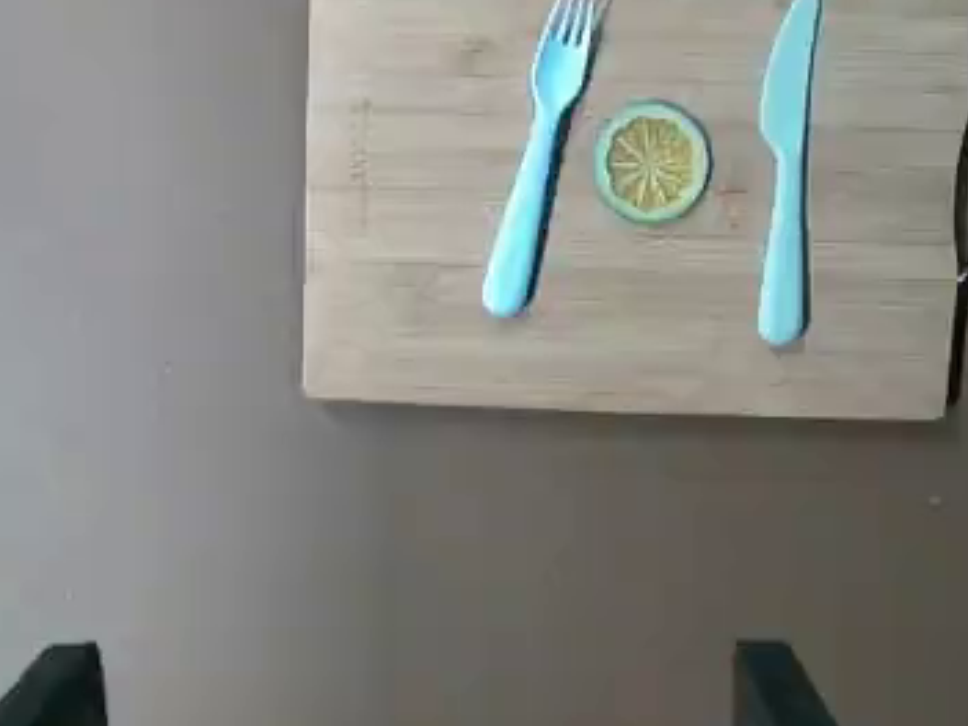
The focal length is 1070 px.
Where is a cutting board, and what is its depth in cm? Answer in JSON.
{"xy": [431, 12], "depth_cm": 53.6}
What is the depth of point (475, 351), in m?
0.55
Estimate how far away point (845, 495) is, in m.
0.57
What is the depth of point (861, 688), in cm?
57.8
